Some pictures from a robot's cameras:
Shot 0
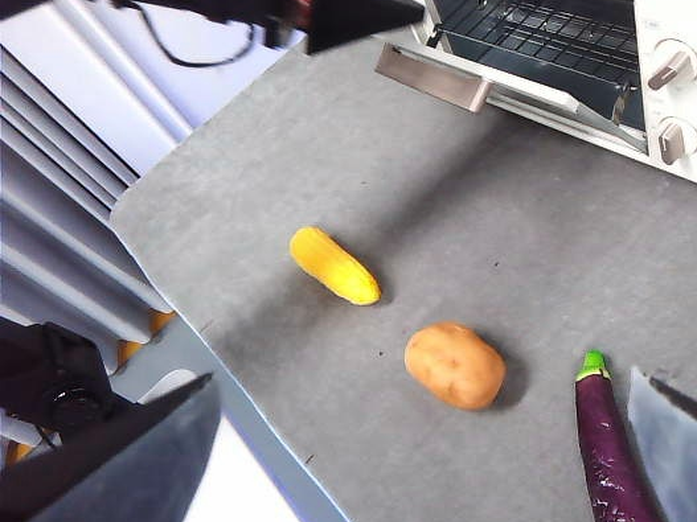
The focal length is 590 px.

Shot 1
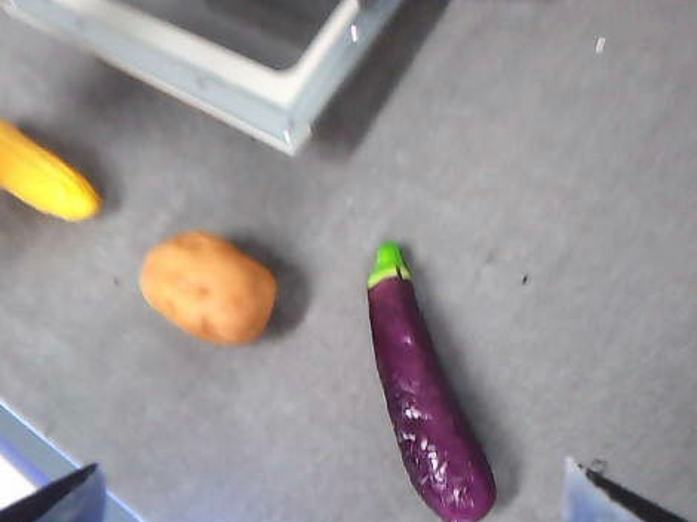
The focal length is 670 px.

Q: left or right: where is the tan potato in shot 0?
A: right
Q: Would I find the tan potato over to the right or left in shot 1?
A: left
